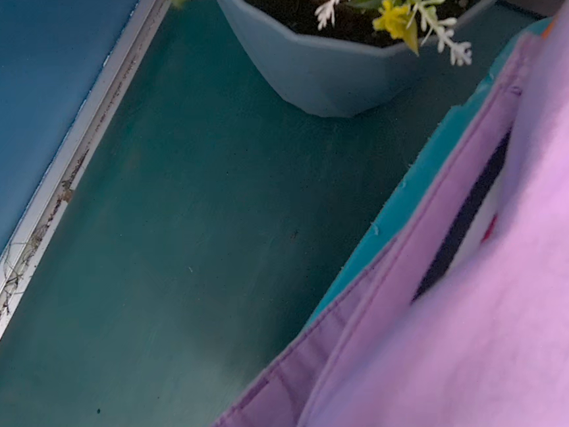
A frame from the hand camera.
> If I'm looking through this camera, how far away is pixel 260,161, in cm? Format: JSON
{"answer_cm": 26.8}
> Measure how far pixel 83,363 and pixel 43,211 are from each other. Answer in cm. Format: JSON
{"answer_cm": 8.5}
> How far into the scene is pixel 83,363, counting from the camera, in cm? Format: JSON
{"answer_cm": 26.8}
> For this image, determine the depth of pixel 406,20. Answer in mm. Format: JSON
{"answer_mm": 130}
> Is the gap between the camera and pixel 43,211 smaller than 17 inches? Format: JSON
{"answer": true}
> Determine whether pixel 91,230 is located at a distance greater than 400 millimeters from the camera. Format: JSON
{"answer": false}
